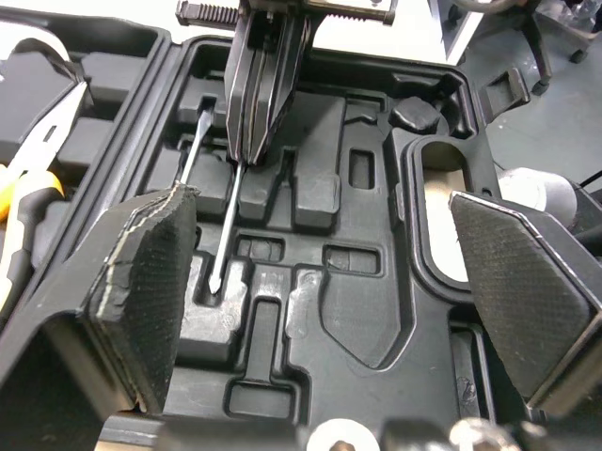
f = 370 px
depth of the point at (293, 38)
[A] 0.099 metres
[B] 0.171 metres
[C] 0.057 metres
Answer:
B
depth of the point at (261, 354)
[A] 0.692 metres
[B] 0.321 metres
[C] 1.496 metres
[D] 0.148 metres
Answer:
D
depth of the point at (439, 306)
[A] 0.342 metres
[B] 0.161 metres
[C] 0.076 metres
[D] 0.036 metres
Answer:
B
